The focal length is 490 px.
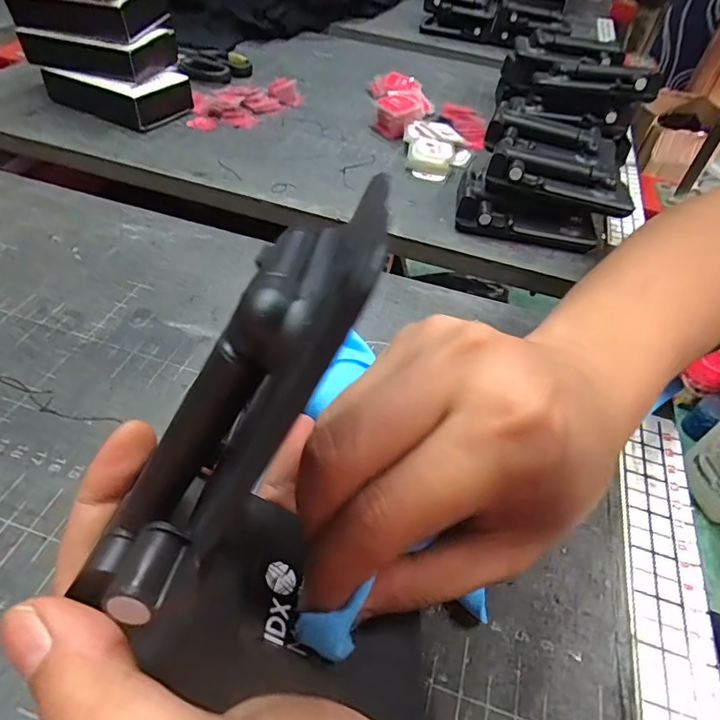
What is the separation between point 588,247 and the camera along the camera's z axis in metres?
0.365

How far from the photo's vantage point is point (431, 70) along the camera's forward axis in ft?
2.089

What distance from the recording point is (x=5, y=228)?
0.330m

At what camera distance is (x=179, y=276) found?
0.314 m

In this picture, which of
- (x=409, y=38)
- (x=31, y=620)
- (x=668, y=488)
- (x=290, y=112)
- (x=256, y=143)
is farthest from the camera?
(x=409, y=38)

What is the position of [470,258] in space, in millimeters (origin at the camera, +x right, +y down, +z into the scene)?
(82, -75, 358)

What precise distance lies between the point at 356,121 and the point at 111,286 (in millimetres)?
315

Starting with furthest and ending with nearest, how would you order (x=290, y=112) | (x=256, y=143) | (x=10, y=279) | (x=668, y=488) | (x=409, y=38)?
(x=409, y=38) > (x=290, y=112) > (x=256, y=143) > (x=10, y=279) > (x=668, y=488)

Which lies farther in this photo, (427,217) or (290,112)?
(290,112)

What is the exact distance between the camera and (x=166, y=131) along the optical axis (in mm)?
447

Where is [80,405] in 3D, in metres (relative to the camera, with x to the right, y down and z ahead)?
(-0.140, 0.023, 0.243)

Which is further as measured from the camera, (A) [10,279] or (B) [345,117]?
(B) [345,117]

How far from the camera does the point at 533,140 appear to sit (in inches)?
16.07

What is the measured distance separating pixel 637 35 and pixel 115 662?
2123mm

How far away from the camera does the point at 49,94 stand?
17.88 inches

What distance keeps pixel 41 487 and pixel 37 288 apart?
0.142 metres

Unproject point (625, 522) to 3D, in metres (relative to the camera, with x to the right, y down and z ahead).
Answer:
(0.122, 0.075, 0.223)

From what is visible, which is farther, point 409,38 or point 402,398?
point 409,38

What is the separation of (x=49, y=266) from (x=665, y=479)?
0.378 metres

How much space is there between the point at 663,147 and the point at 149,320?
244.3 centimetres

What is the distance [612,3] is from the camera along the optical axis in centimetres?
104.5

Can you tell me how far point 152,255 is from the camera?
0.325 m

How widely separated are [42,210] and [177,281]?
13.0 centimetres
